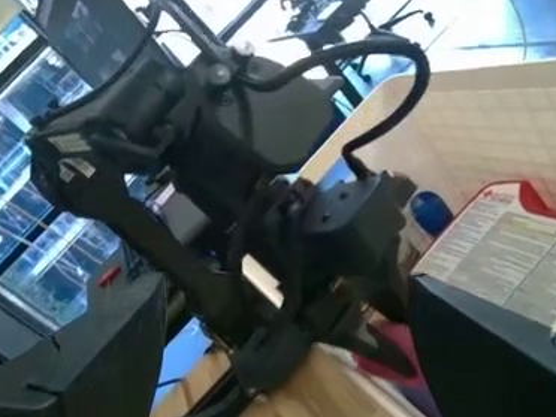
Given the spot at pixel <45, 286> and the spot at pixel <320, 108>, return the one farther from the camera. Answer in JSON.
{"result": "spot at pixel <45, 286>"}

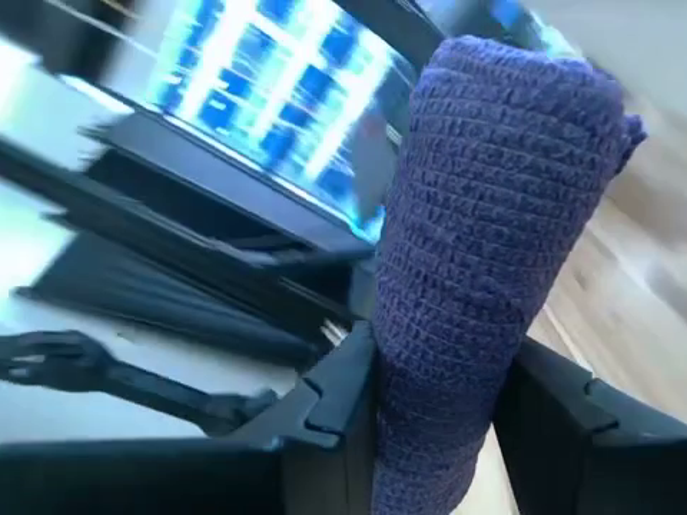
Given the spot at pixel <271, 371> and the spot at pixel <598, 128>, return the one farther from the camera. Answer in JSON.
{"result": "spot at pixel <271, 371>"}

